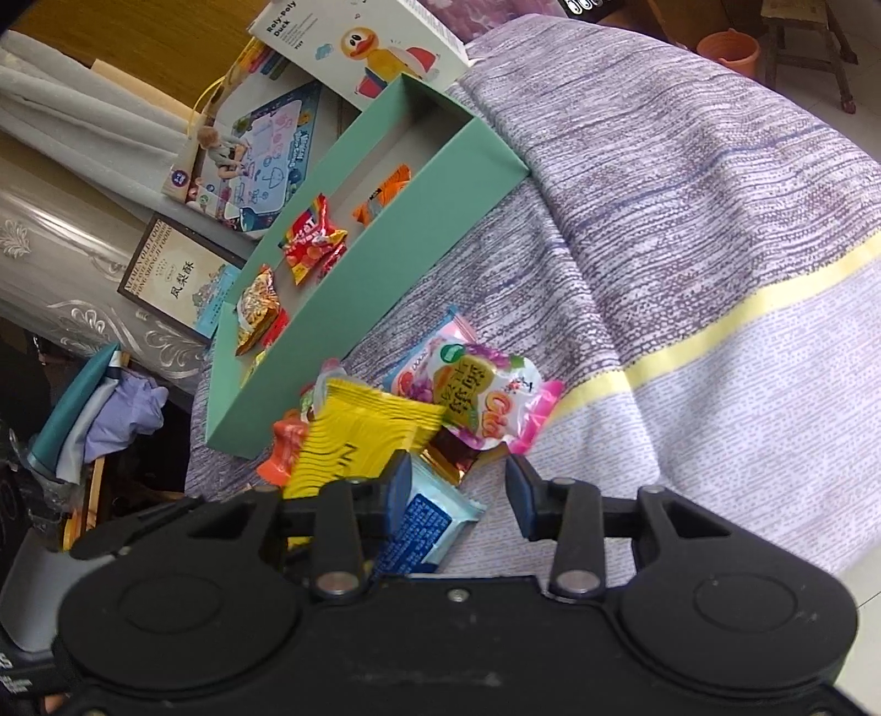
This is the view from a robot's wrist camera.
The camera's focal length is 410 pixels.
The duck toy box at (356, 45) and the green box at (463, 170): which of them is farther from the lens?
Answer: duck toy box
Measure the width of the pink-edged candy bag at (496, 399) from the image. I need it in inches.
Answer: 1.9
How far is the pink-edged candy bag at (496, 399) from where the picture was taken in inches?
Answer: 7.4
